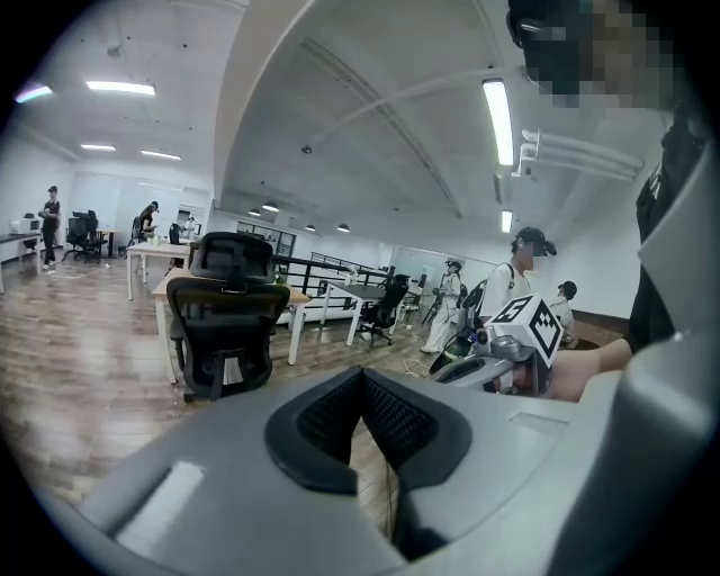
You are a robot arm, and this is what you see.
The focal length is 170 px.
Of the spot at pixel <358, 435> and the spot at pixel <448, 185>, the lower depth value goes to the spot at pixel <358, 435>.
The wood-topped desk @ <296, 298> is at a depth of 1.5 m.
Checking the spot at pixel <322, 169> against the spot at pixel <216, 284>, the one with less depth is the spot at pixel <216, 284>.
The camera is separated from the spot at pixel <504, 182> by 1.7 m.
The depth of the spot at pixel <423, 325> is 4.2 m.
The spot at pixel <336, 168> is at a depth of 3.8 m.
